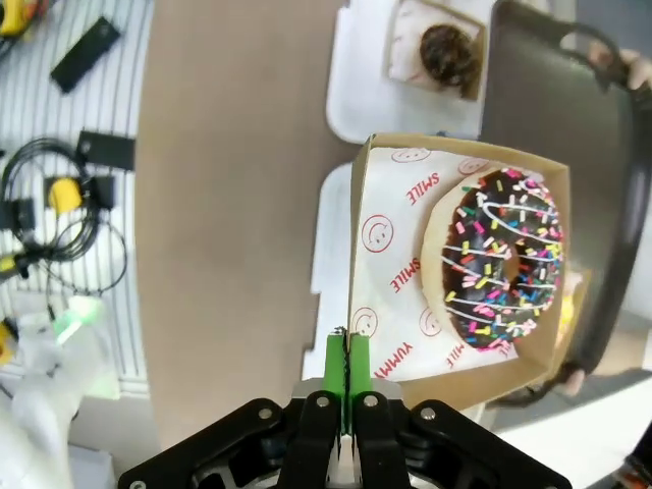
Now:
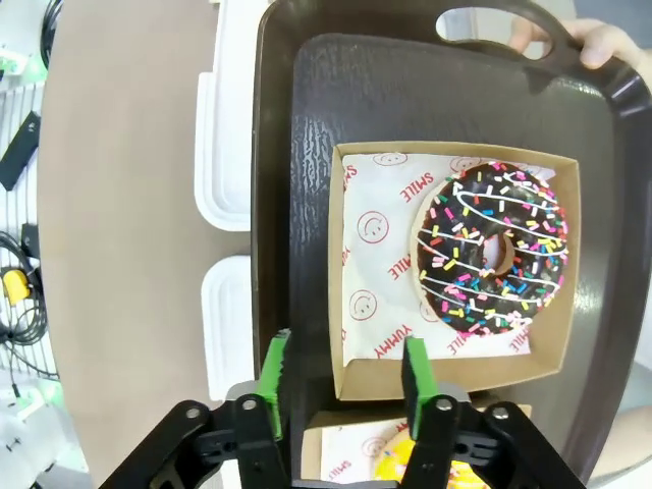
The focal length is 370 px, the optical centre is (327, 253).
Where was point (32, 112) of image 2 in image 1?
[102, 17]
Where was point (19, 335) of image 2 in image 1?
[60, 251]
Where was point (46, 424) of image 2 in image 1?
[85, 346]
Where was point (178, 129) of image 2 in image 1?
[309, 52]
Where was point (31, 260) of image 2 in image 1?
[87, 168]
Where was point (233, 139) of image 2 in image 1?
[360, 69]
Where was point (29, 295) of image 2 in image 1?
[81, 205]
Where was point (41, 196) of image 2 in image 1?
[145, 94]
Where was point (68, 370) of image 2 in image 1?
[151, 275]
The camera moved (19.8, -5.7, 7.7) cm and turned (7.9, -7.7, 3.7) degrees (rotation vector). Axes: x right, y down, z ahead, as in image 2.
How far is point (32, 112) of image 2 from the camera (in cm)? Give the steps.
Same point in image 1: (102, 17)
Lens distortion: too large to triangulate
Depth ≈ 48.6 cm
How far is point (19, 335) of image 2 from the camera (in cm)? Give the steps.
Same point in image 1: (60, 251)
Lens distortion: too large to triangulate
Depth ≈ 54.1 cm
